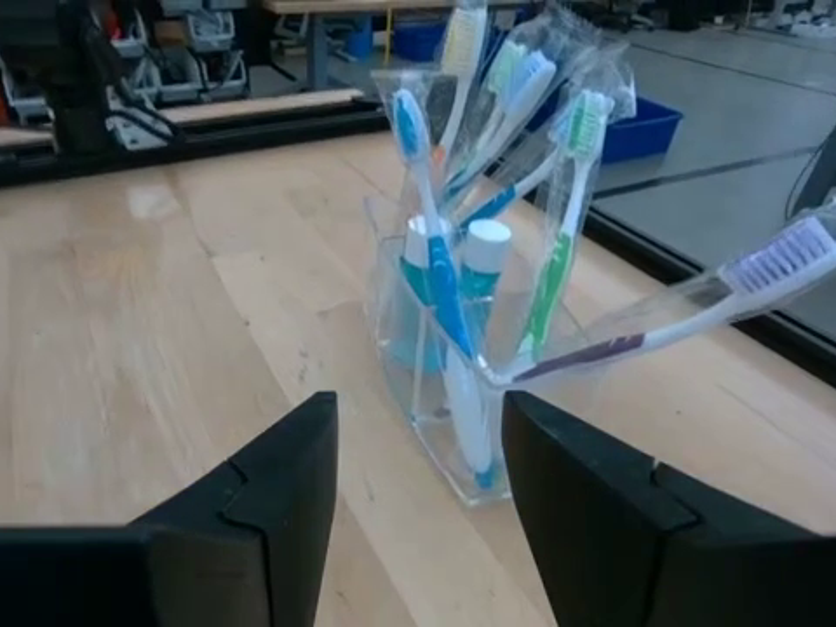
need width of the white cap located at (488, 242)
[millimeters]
Somewhere near 22 mm.
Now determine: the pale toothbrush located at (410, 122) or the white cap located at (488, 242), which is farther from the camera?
The white cap, I'd say.
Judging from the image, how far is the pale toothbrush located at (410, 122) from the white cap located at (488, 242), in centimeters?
Around 7.4 cm, point to point.
